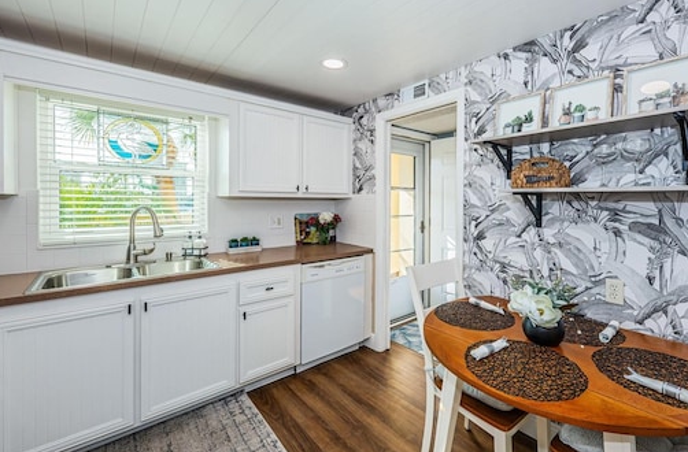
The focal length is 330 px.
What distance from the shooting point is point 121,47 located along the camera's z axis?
7.18ft

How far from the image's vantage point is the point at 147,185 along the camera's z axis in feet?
8.52

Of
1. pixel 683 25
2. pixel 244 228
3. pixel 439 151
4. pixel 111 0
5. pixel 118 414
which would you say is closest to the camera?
pixel 683 25

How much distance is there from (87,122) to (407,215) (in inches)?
116

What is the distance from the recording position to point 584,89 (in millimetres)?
1563

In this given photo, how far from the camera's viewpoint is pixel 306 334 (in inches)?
106

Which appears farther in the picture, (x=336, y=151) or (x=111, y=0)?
(x=336, y=151)

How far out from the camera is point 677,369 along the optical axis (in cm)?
106

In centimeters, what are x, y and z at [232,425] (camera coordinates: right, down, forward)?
(-67, 122, 212)

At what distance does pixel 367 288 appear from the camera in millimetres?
3059

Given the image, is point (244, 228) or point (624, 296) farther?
point (244, 228)

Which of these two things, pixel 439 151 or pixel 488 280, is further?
pixel 439 151

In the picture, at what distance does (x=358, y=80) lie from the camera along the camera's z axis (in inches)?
101

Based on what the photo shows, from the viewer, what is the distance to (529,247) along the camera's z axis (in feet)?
6.19

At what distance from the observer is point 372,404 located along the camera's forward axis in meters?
2.26

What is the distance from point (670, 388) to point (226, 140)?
2782mm

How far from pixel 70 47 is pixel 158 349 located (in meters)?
2.00

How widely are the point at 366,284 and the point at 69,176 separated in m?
2.31

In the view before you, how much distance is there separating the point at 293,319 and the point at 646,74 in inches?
102

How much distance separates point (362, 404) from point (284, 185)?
180 cm

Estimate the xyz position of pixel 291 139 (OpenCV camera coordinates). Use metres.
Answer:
(-0.44, -0.76, 2.87)

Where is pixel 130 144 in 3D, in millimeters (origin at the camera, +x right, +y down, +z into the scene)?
(-1517, -595, 2500)

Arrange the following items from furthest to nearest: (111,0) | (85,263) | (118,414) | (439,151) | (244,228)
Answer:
(439,151) → (244,228) → (85,263) → (118,414) → (111,0)
